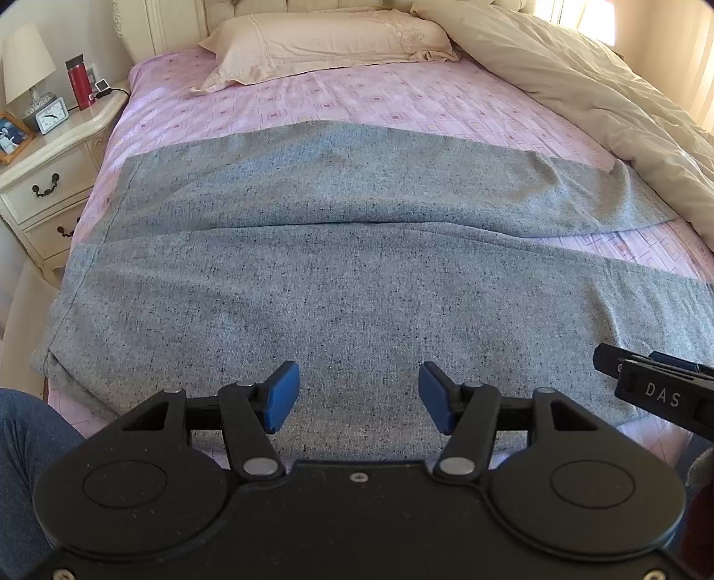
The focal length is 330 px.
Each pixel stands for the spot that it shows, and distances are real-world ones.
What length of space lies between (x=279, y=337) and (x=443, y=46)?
808mm

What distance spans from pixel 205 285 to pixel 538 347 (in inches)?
10.05

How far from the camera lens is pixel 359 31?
0.58 metres

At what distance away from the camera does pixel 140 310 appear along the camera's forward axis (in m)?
0.22

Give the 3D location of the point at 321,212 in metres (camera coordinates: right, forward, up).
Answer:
(-0.033, 0.271, 0.065)

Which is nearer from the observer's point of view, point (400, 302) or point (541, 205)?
point (400, 302)

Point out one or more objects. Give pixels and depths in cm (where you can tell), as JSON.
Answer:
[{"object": "cream pillow", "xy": [321, 40], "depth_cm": 56.0}, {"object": "cream nightstand", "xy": [48, 178]}, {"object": "small clock", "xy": [51, 116]}, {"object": "red bottle", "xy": [79, 84]}, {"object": "bed", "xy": [357, 106], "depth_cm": 43.9}, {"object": "lamp", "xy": [26, 62]}]

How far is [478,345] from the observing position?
22.1 centimetres

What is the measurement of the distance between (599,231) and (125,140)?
70.8cm

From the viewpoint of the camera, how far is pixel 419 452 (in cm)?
18.0

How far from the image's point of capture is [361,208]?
272mm

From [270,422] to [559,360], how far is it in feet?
0.70

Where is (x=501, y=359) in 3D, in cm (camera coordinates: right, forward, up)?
(9.7, 21.4, -4.8)

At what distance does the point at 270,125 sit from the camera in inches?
15.93

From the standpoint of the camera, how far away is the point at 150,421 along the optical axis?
7.4cm

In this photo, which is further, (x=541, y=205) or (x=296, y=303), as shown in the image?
(x=541, y=205)

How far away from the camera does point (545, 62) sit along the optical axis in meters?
0.50

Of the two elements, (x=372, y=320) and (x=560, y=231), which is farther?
(x=560, y=231)
